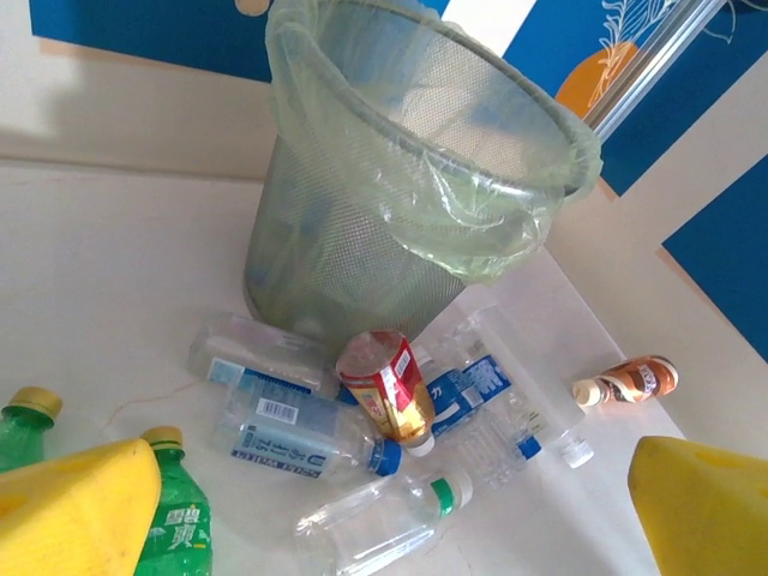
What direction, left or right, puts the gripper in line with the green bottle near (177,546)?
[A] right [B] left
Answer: B
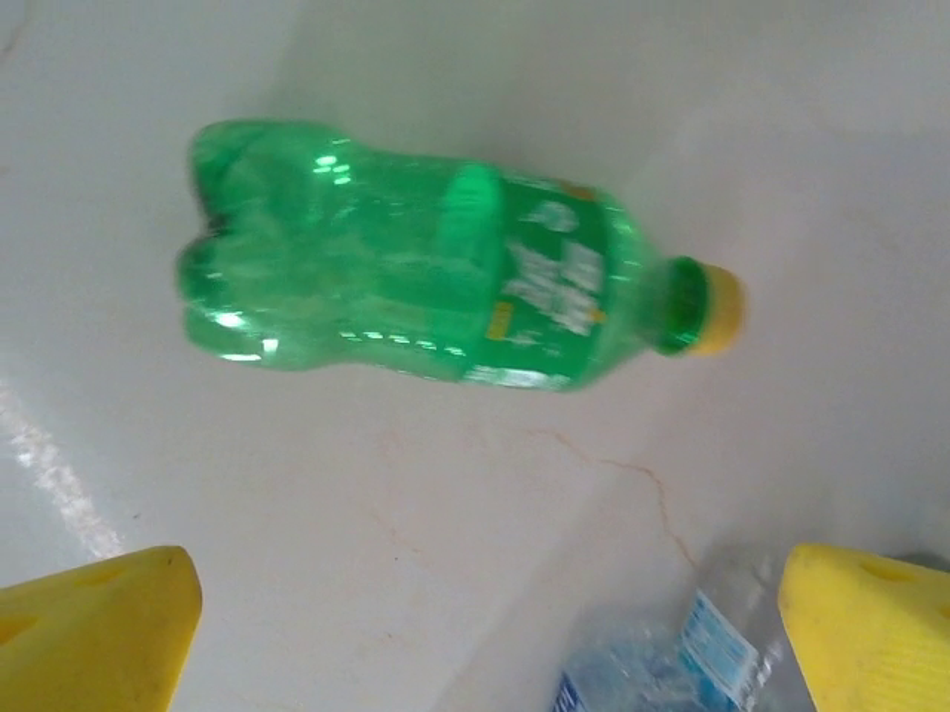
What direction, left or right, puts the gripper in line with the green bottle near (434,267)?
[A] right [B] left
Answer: B
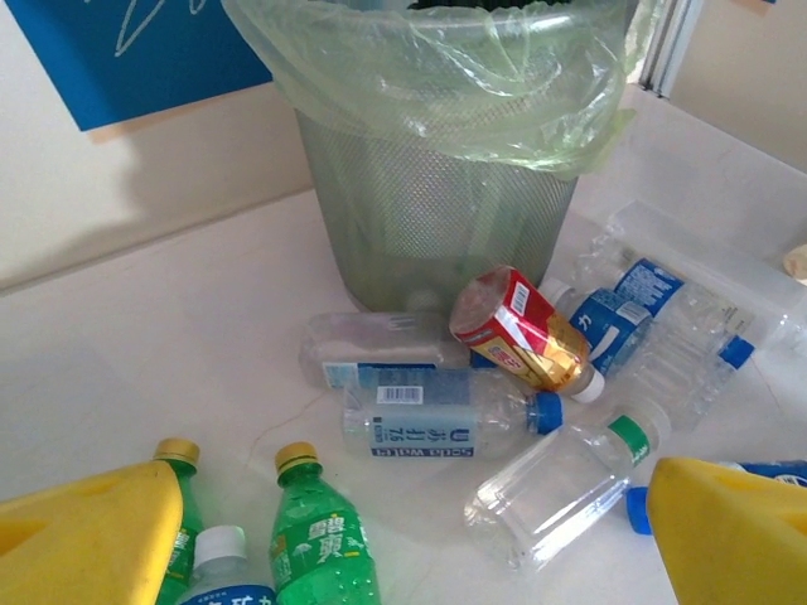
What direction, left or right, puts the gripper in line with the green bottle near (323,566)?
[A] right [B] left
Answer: B
